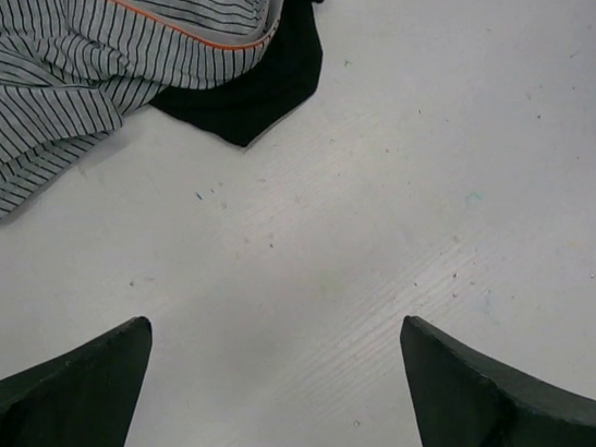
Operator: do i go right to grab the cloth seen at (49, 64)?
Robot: no
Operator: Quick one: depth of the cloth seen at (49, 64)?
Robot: About 28.0 cm from the camera.
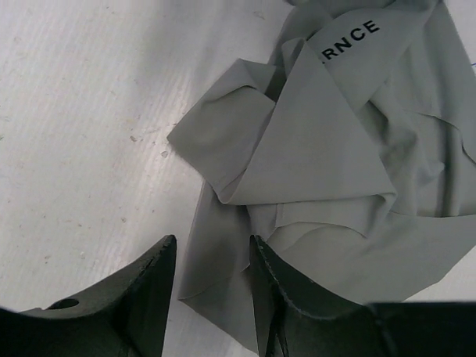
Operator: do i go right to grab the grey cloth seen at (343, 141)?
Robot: yes
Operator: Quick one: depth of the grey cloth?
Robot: About 16.9 cm from the camera.
